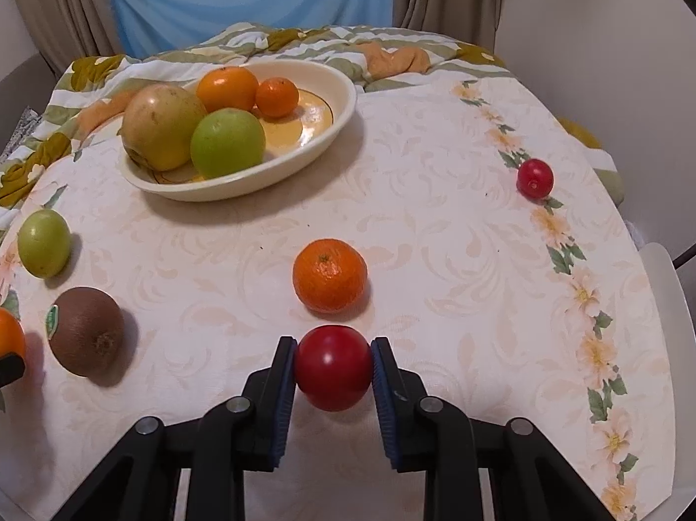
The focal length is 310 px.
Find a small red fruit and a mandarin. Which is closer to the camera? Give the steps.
Small red fruit: at (334, 368), depth: about 10.0 cm
Mandarin: at (329, 275), depth: about 13.7 cm
Comparison: 10.0 < 13.7
Closer: small red fruit
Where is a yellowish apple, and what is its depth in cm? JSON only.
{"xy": [163, 124], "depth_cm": 16.6}
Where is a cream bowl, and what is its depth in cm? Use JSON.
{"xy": [332, 131], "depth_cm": 18.0}
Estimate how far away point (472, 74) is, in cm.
65.4
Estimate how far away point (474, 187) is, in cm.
19.8
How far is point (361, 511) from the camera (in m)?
0.105
